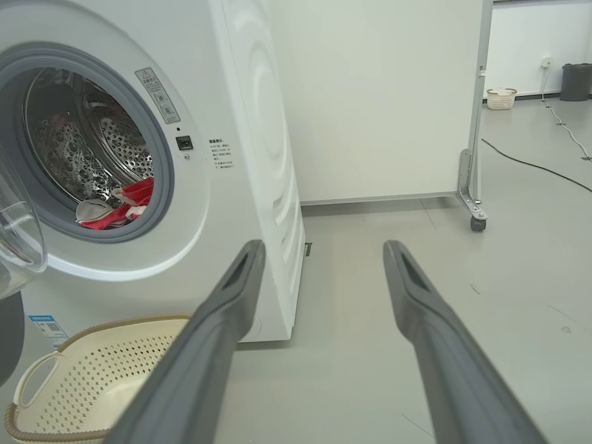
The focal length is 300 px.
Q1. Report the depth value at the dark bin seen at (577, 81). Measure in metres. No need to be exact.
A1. Approximately 2.27 m

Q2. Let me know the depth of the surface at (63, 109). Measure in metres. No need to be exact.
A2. Approximately 0.65 m

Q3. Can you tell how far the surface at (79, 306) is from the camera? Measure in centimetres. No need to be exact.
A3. Approximately 63 cm

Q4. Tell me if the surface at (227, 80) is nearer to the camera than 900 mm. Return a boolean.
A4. True

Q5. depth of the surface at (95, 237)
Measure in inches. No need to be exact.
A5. Approximately 22 in

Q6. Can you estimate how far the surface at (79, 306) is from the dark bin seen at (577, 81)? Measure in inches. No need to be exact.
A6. Approximately 134 in

